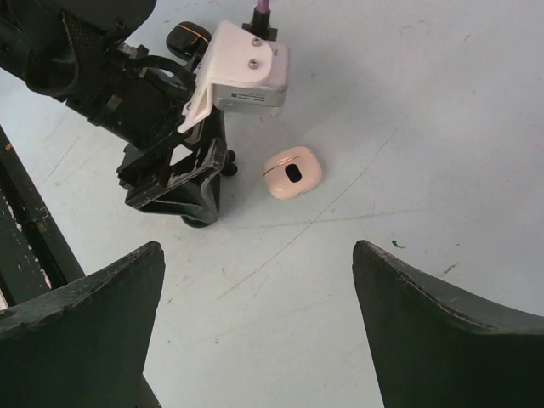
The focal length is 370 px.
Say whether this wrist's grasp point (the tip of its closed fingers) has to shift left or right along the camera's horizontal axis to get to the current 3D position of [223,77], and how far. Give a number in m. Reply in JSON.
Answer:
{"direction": "left", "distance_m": 0.020}

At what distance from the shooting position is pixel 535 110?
0.356 meters

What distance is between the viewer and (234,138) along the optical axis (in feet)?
1.285

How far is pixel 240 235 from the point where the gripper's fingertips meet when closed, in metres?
0.208

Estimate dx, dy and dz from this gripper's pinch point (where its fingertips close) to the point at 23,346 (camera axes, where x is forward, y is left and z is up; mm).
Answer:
(-89, 36, -6)

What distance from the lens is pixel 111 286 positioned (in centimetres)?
9.7

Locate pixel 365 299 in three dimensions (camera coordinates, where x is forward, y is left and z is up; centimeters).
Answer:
(13.1, -3.3, -3.4)

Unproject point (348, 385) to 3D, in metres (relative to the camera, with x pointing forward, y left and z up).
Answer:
(0.300, -0.062, -0.149)

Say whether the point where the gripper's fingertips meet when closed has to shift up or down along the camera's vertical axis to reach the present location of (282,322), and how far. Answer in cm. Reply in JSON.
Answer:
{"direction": "down", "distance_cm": 8.7}

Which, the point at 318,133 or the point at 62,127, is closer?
the point at 318,133

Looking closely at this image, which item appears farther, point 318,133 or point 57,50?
point 318,133

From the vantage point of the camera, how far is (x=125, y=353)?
10.6cm

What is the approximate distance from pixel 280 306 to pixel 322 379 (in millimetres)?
68

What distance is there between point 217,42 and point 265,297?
219mm

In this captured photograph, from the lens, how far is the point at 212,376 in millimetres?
316

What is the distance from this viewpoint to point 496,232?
324 mm

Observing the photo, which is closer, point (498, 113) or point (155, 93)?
point (155, 93)

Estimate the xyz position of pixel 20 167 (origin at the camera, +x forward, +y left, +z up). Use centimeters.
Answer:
(42.6, 30.2, 4.3)

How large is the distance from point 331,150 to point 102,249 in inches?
10.08

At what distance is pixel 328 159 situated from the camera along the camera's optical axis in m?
0.369

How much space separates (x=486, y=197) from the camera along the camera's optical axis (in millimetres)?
336

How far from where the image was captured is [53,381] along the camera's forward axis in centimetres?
7.0

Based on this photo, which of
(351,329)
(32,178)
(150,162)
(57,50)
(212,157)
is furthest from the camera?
(32,178)

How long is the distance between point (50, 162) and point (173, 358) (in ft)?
0.882

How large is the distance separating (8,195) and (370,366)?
42.9cm

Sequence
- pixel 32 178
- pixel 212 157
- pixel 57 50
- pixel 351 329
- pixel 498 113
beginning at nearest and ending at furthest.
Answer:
pixel 57 50
pixel 212 157
pixel 351 329
pixel 498 113
pixel 32 178

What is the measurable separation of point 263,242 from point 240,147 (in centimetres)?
10.7
